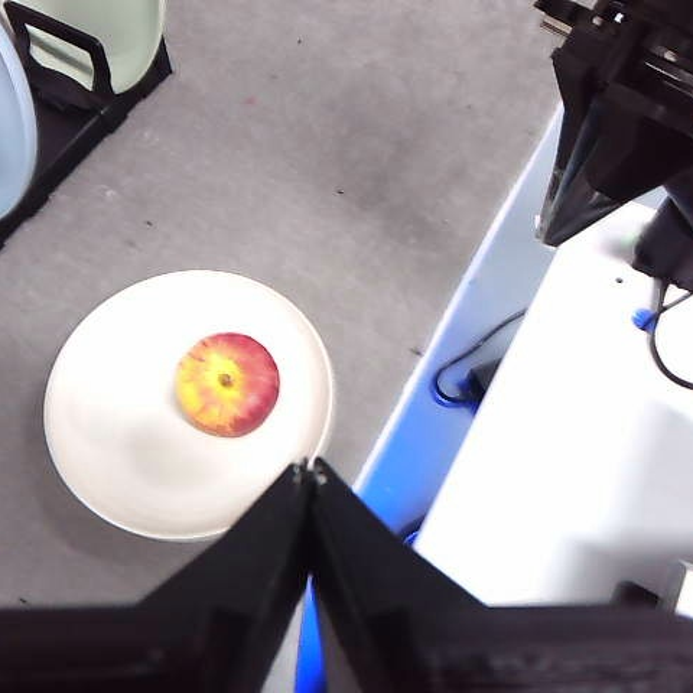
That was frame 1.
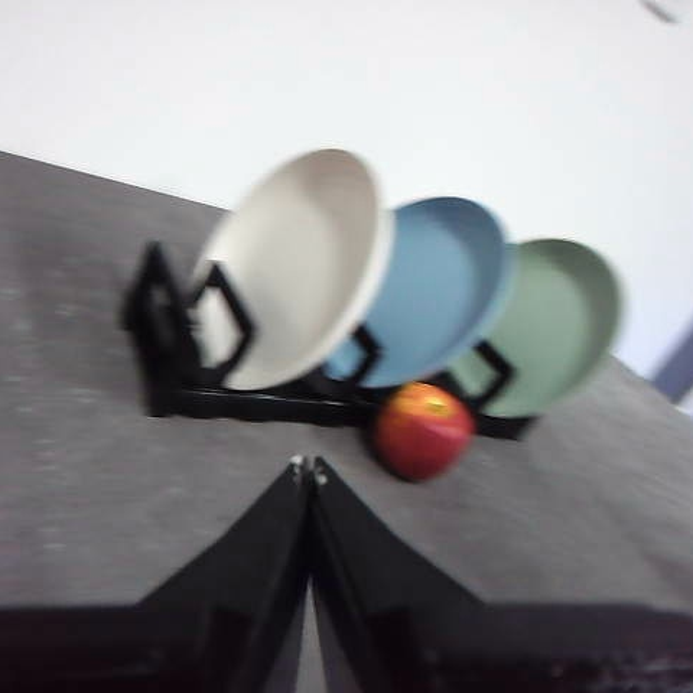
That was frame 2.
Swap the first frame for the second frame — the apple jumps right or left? Right
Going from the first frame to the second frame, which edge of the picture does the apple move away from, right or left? Left
